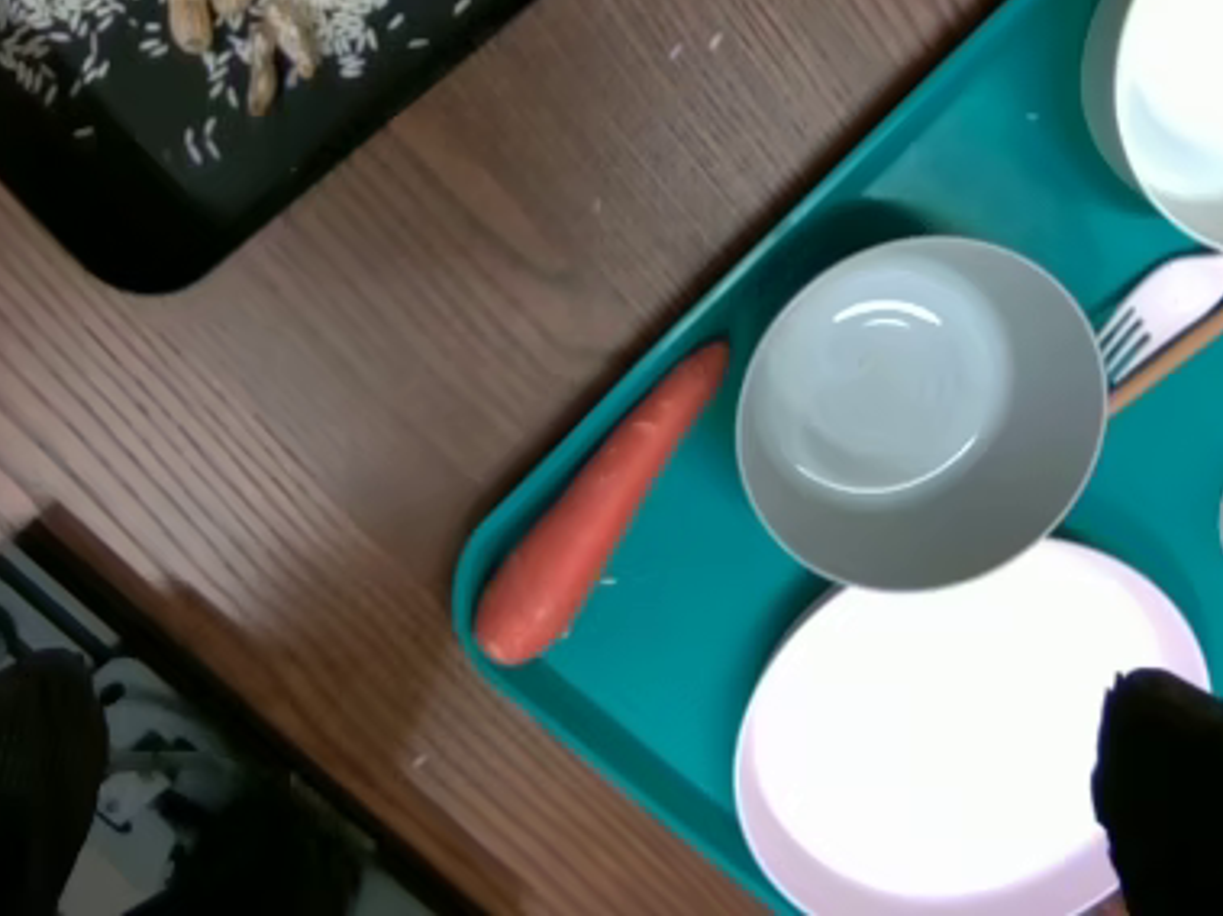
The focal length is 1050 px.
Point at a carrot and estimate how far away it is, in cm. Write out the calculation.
Location: (530, 598)
Endpoints: (494, 660), (678, 365)
Size in the image = √((678 − 494)² + (660 − 365)²) = 348 px
Real size ≈ 12.0 cm
Depth = focal length × real size ÷ size in the image = 1050 × 12.0 ÷ 348 = 36.2 cm
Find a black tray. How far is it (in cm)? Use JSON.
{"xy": [143, 211], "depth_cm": 34.4}
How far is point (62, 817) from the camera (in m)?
0.089
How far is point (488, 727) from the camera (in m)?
0.406
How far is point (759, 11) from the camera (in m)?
0.344
